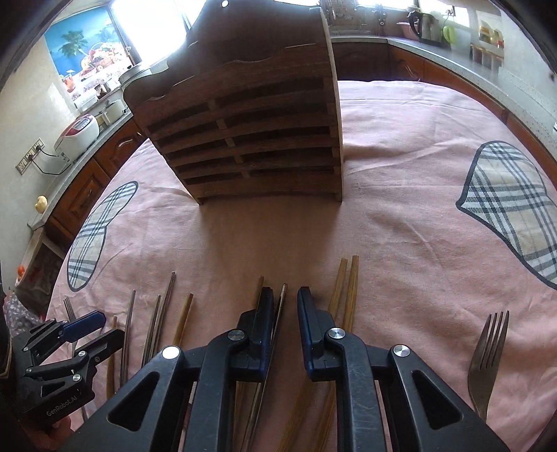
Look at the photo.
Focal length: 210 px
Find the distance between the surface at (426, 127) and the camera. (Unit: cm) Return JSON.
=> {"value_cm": 19.1}
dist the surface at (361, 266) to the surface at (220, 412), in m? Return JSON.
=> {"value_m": 0.113}
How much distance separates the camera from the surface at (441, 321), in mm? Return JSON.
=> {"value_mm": 93}
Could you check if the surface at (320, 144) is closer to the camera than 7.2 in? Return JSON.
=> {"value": true}
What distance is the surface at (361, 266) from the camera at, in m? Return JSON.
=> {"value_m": 0.128}
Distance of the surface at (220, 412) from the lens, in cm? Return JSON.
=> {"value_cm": 3.9}
